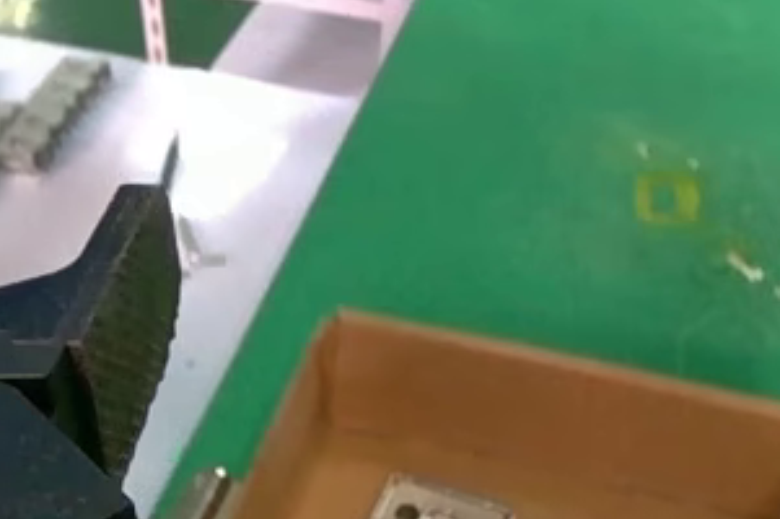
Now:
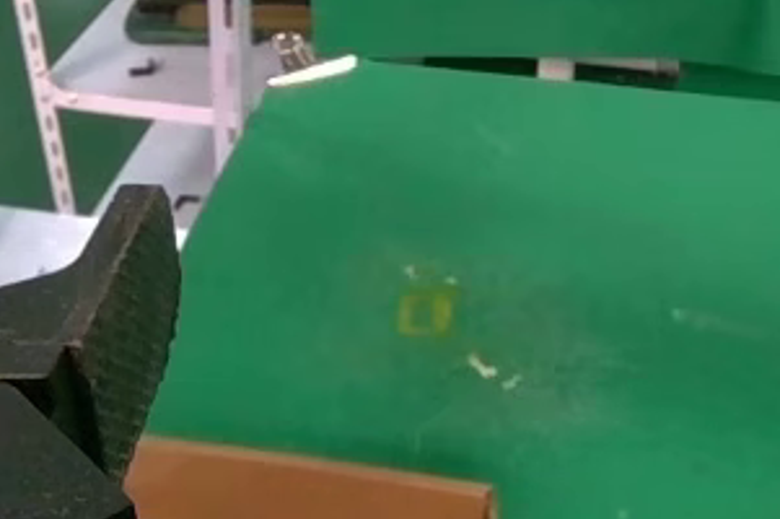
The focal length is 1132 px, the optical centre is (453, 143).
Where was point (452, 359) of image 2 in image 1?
[708, 255]
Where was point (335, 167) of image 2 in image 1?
[539, 26]
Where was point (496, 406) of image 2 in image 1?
[771, 314]
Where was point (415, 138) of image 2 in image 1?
[631, 1]
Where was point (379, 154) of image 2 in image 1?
[590, 15]
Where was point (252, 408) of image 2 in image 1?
[468, 295]
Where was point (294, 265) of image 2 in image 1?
[502, 132]
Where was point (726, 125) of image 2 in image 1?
out of view
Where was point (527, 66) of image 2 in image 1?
out of view
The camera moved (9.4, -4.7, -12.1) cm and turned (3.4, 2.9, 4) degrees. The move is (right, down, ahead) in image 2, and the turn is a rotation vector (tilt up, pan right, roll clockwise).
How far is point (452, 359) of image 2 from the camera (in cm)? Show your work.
Same point in image 1: (708, 255)
Lens distortion: small
Corrected for the turn = (708, 255) rotated by (-3.4, -2.9, -4) degrees = (660, 306)
Disparity in x = 660 - 452 = 208 px
Pixels from centre = 660 - 453 = 207 px
Depth = (focal length · move right - pixels from centre · move ahead) / disparity = (1132 · 9.4 - 207 · (-12.1)) / 208 = (10640.8 - (-2504.7)) / 208 = 13145.5 / 208 = 63.2 cm
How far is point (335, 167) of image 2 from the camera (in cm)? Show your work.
Same point in image 1: (539, 26)
Lens distortion: small
Corrected for the turn = (539, 26) rotated by (-3.4, -2.9, -4) degrees = (475, 90)
Disparity in x = 475 - 335 = 140 px
Pixels from centre = 475 - 453 = 22 px
Depth = (focal length · move right - pixels from centre · move ahead) / disparity = (1132 · 9.4 - 22 · (-12.1)) / 140 = (10640.8 - (-266.2)) / 140 = 10907 / 140 = 77.9 cm
